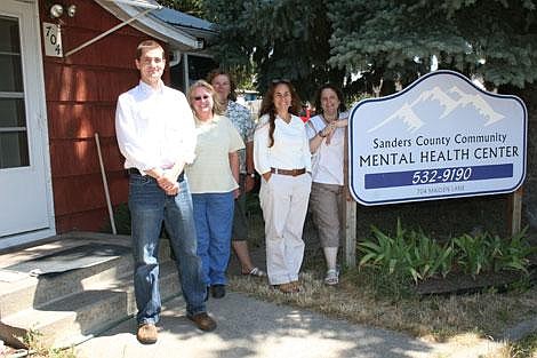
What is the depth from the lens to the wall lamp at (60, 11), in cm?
500.4
